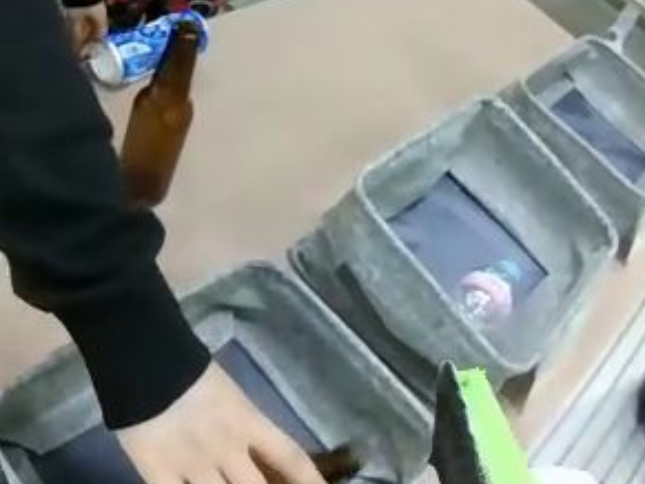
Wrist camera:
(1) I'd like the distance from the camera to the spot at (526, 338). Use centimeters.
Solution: Somewhere near 77.7 centimeters.
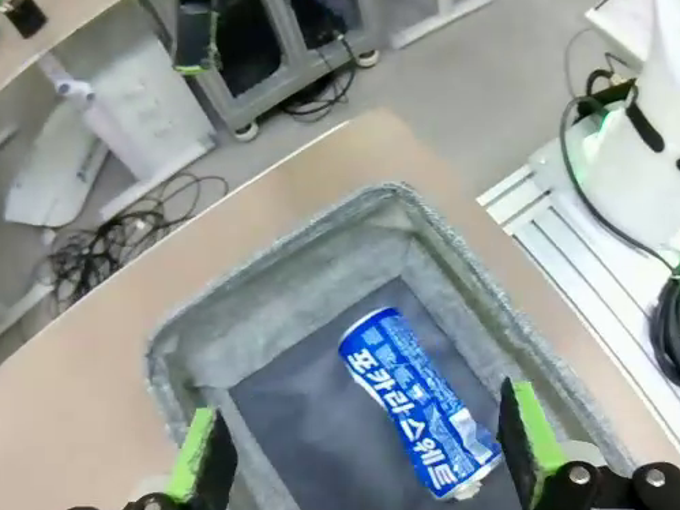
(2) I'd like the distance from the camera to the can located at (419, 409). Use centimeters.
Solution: Somewhere near 29.7 centimeters.
